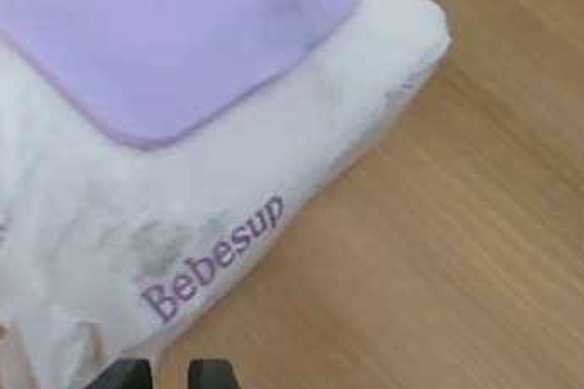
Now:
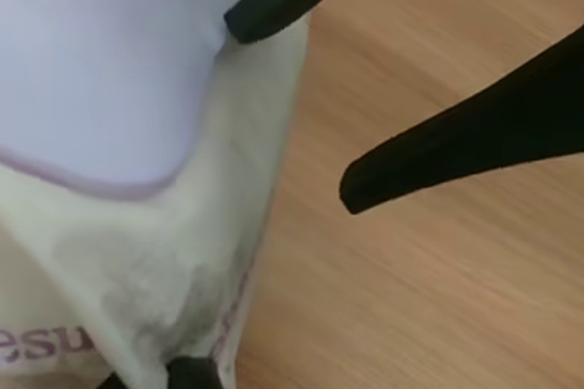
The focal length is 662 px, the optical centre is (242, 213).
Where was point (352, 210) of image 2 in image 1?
moved
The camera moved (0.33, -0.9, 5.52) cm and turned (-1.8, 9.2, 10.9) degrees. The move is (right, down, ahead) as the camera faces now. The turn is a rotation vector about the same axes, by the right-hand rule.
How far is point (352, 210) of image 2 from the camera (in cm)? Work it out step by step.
Same point in image 1: it moved, so can't triangulate
Estimated depth ≈ 13.6 cm
